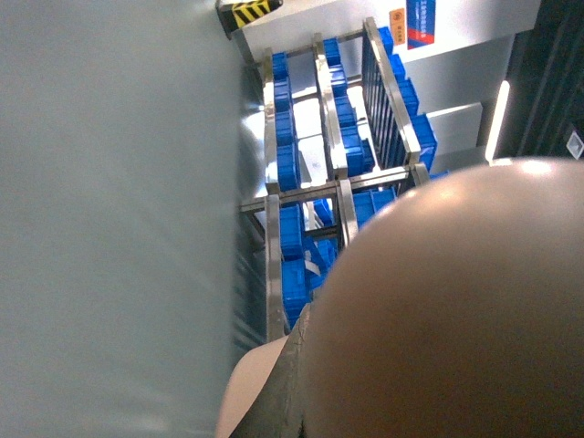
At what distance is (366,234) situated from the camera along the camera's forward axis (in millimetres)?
69

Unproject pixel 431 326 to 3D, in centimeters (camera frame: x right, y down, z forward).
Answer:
(1.9, 1.4, 5.2)

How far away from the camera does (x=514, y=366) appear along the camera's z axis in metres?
0.047

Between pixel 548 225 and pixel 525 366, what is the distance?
21 mm

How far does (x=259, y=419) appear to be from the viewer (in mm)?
73

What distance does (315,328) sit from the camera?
0.226 ft

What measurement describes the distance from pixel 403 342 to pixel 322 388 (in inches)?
0.69

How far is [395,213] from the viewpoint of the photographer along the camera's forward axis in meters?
0.066

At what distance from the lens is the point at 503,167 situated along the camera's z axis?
6.6cm

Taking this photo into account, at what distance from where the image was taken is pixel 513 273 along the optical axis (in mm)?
52

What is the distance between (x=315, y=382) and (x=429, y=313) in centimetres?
2.4

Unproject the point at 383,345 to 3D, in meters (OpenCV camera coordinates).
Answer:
(0.013, 0.018, 0.055)

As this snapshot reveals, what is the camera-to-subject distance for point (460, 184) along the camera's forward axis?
6.5 cm

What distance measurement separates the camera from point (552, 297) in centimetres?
5.0

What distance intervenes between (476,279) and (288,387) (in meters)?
0.049

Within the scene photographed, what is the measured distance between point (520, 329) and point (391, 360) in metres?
0.018

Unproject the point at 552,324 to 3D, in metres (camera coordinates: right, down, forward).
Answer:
(0.034, 0.013, 0.048)
